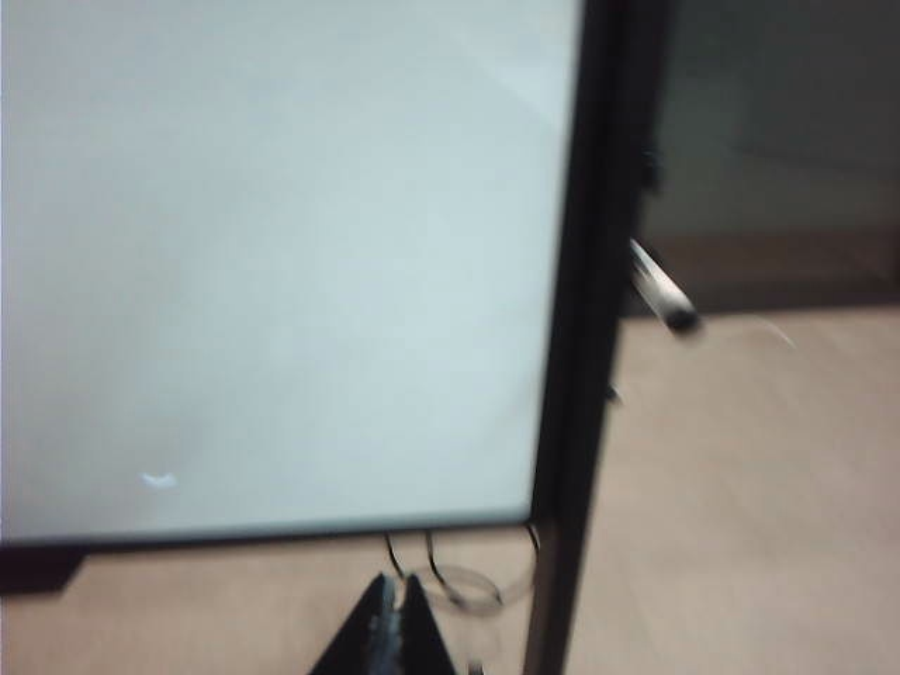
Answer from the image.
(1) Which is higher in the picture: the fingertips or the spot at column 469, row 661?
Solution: The fingertips
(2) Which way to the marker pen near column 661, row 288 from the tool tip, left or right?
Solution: Right
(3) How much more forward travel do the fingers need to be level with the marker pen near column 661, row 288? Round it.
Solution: 21 cm
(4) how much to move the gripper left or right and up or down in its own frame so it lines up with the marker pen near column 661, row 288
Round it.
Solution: Right by 10 cm, down by 6 cm
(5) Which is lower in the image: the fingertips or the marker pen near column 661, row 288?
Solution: The fingertips
